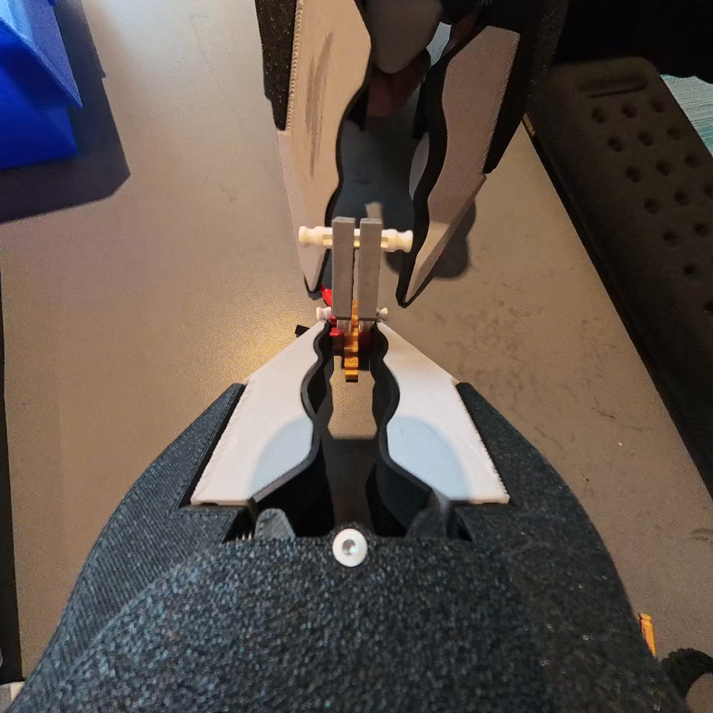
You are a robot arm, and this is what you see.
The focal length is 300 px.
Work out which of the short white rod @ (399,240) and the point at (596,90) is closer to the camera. The short white rod @ (399,240)
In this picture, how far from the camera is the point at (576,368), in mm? 167 mm
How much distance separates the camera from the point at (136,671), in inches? 1.5 in
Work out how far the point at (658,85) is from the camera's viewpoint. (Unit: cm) 19.2 cm
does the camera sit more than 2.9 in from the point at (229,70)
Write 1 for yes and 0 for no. 1
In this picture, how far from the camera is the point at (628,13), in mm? 182 mm
